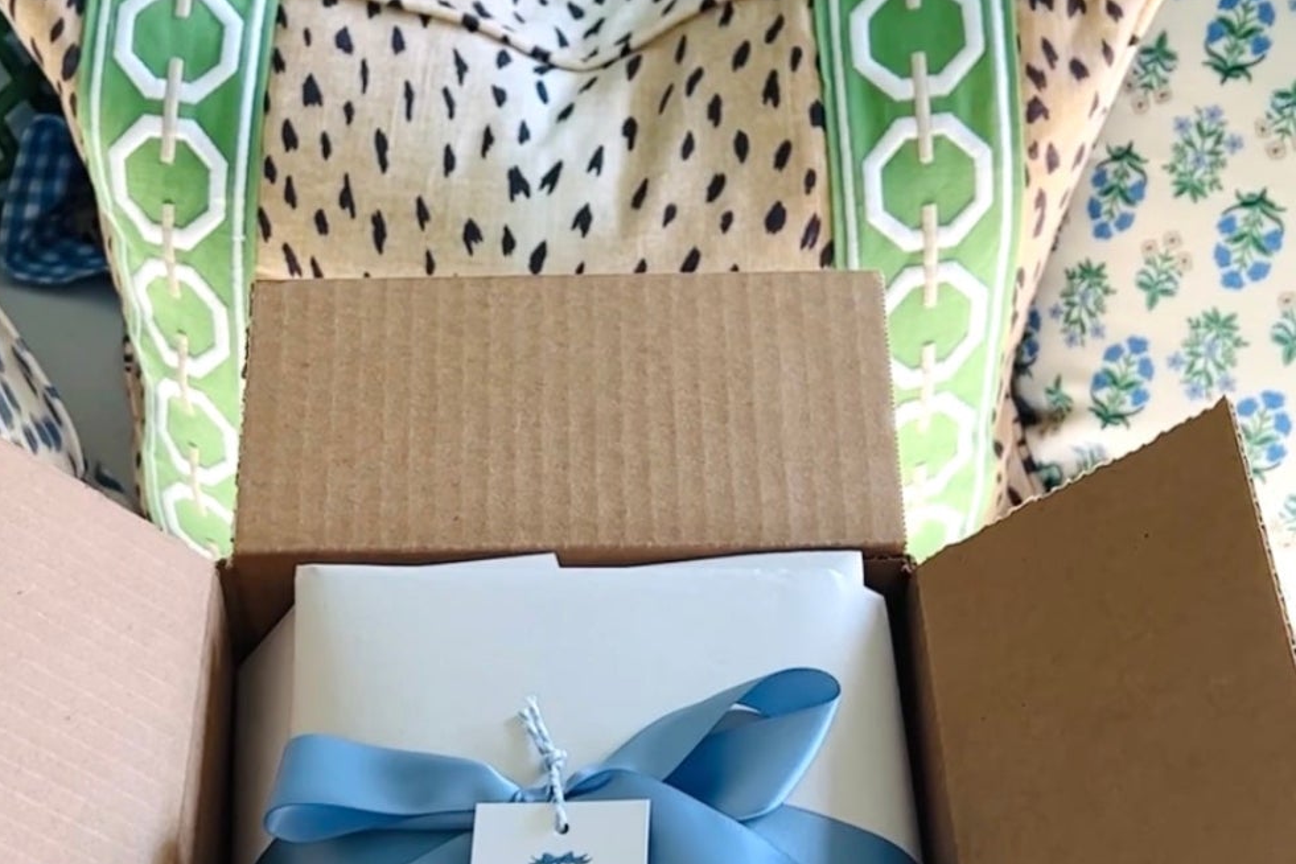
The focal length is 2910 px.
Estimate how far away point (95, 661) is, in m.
0.89
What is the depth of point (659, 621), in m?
0.93
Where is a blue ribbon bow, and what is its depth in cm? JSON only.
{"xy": [691, 854], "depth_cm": 86.5}
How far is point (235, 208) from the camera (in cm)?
111.7
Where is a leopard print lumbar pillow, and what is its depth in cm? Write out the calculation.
Location: (581, 140)
Edges: (72, 120), (1090, 140)
Apparent size = √((1090 - 72)² + (140 - 120)²) = 1018 px
Actual size ≈ 38.8 cm
Distance = focal length × actual size / apparent size = 2910 × 38.8 / 1018 = 110.9 cm
